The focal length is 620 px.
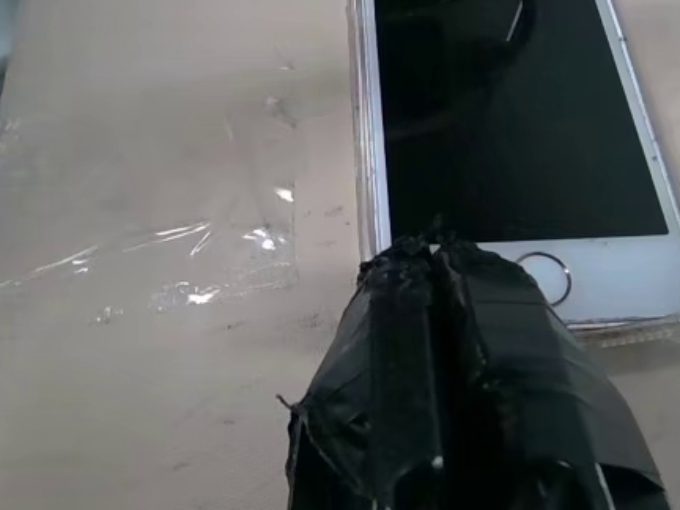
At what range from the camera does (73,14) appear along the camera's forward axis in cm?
15.5

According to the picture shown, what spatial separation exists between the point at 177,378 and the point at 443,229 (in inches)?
2.18

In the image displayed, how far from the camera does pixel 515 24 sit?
5.22 inches

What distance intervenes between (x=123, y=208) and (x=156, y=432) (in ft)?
0.154

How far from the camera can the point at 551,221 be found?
0.372ft

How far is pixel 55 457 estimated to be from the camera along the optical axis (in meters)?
0.111

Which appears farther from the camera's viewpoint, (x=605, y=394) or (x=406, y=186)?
(x=406, y=186)

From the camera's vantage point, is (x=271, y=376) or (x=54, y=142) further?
(x=54, y=142)

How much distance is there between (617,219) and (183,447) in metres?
0.087

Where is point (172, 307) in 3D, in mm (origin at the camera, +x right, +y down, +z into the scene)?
(-32, 10, 120)

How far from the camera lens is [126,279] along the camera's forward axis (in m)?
0.124

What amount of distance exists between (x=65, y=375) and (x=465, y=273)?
3.08 inches

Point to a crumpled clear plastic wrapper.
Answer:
(188, 266)

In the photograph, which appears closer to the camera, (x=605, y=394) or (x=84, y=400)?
(x=605, y=394)

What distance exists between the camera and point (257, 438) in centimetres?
10.7

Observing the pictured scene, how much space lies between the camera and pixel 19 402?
11.6cm

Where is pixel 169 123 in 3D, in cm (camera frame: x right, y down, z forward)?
(-3.8, -2.9, 13.8)

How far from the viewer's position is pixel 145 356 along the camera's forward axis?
116 mm
